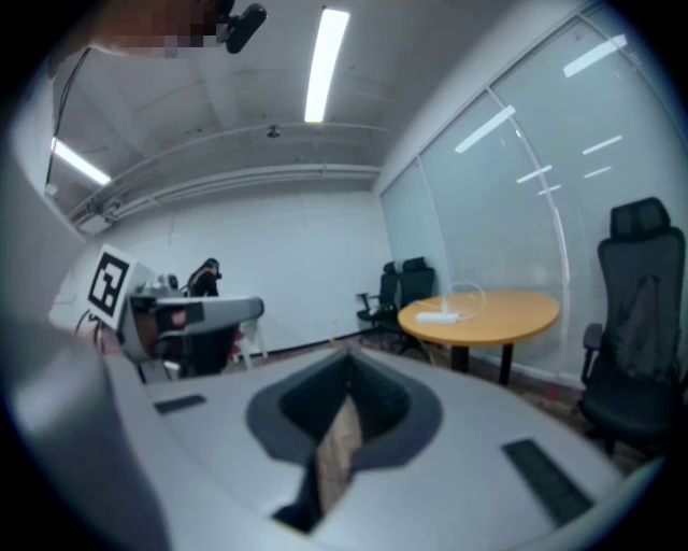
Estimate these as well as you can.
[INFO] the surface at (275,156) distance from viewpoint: 2.31 m.
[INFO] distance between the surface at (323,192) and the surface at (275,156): 1.05 m.
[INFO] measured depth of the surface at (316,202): 2.60 m.
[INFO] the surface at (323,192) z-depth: 2.65 m.
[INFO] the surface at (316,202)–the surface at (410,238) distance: 1.63 m.
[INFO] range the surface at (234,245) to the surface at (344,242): 1.78 m.
